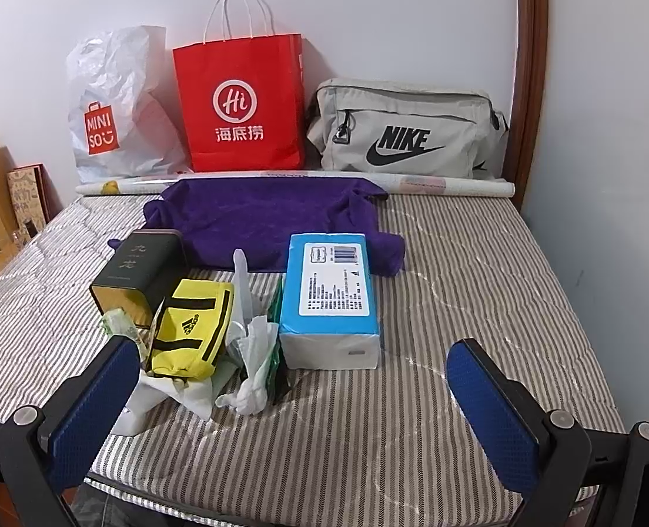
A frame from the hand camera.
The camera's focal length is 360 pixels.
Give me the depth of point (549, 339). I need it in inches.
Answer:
14.3 inches
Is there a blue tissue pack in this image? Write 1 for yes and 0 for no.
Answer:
1
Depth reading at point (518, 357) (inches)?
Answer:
13.7 inches
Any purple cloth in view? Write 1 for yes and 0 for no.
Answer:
1
